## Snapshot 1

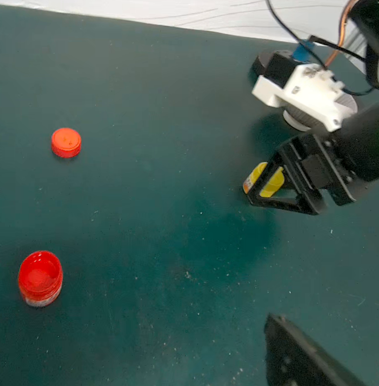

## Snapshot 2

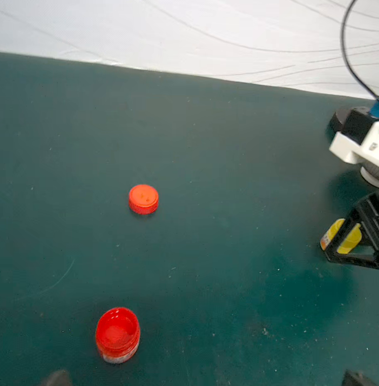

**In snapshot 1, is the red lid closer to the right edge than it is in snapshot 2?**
no

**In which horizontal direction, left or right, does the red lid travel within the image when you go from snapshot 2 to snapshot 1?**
left

